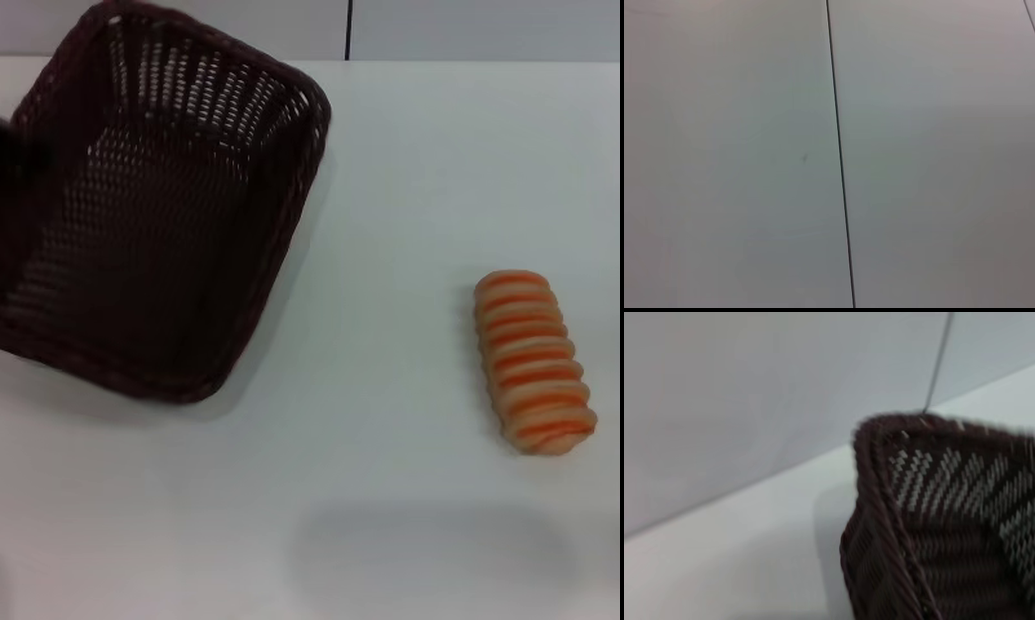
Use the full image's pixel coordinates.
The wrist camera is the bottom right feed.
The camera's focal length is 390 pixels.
Does the spot at (682, 345) appear closer to the camera than the spot at (684, 570) in this picture? Write 1 for yes and 0 for no. 1
Compute the depth of the spot at (637, 552) in camera coordinates. Roughly is fine. ~40 cm
The spot at (868, 324) or the spot at (1033, 410), which one's closer? The spot at (868, 324)
